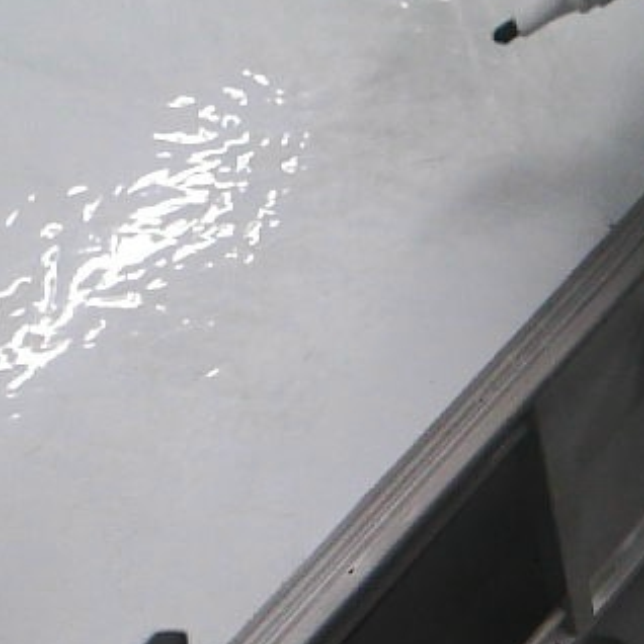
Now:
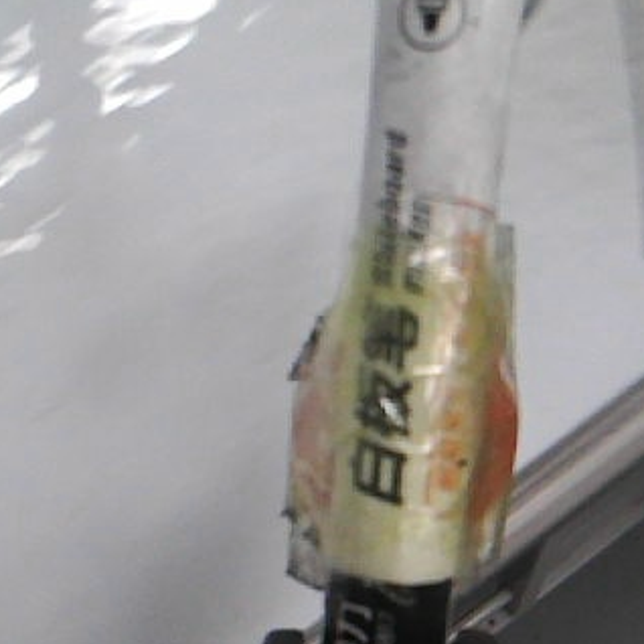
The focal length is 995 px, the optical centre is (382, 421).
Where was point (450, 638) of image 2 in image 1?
on the gripper
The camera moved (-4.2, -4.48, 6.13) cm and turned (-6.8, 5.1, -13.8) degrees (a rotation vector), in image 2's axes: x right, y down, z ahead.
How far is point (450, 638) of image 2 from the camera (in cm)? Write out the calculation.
In image 1: it moves with the camera, so can't triangulate
Depth ≈ 11.1 cm
